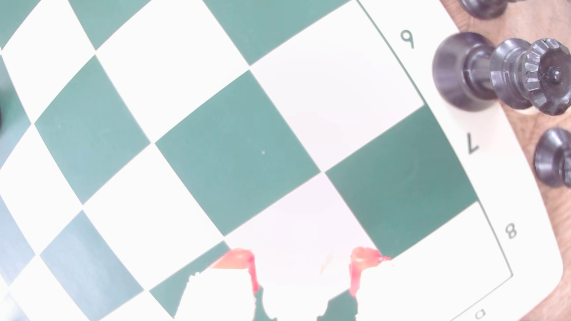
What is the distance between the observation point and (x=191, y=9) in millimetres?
114

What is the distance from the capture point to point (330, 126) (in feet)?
0.393

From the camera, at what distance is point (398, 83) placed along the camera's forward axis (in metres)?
0.117

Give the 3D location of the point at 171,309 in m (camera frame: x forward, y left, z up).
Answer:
(0.133, 0.041, -0.053)

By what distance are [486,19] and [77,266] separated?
0.553 ft

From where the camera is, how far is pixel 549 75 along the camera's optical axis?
0.066 metres

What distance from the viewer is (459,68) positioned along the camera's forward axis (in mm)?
103

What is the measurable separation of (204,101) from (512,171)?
102mm

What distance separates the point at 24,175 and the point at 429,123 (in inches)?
5.76

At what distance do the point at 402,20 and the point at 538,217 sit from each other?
0.280 ft

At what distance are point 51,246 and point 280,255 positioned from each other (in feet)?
0.297

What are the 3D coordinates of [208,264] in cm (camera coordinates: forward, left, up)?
(12.9, 2.6, -3.4)

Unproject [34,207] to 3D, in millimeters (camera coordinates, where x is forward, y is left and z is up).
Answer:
(128, 99, -17)

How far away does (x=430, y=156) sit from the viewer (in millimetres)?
121

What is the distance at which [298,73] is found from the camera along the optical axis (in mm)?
117

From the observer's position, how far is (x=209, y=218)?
0.126 metres

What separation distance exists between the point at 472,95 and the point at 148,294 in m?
0.125

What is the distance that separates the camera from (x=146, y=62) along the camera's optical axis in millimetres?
117
